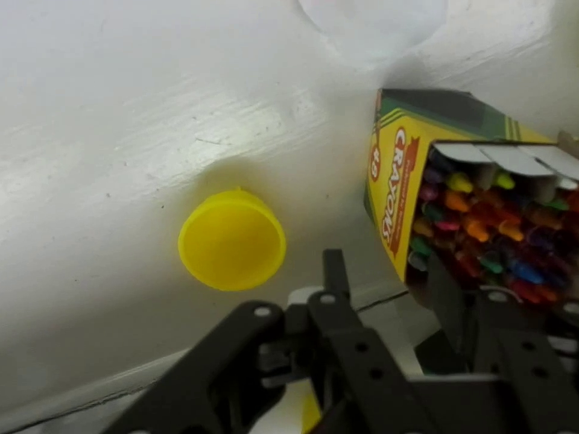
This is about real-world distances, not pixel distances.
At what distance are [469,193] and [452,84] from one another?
99mm

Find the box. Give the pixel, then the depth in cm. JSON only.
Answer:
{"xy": [396, 175], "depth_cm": 21.4}

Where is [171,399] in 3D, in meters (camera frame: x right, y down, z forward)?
(-0.023, 0.036, 0.089)

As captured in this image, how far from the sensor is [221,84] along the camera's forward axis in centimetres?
24.3

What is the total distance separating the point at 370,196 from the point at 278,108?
75mm

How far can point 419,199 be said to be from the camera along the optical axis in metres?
0.193

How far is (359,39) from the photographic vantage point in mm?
230

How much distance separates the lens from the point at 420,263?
20.1 centimetres

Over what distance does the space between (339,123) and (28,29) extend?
165 mm

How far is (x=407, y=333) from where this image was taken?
345 mm

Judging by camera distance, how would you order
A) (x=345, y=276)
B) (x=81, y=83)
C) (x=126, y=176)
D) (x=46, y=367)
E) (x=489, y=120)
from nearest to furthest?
1. (x=345, y=276)
2. (x=489, y=120)
3. (x=81, y=83)
4. (x=126, y=176)
5. (x=46, y=367)

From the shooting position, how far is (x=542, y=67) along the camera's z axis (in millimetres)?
251

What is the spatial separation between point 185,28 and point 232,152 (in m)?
0.070

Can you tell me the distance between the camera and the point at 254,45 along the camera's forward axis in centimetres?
23.4

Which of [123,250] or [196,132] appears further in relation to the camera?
[123,250]

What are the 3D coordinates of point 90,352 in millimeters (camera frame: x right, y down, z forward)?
(-145, 99, 329)

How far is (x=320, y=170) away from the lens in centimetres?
27.3

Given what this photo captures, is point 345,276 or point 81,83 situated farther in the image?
point 81,83
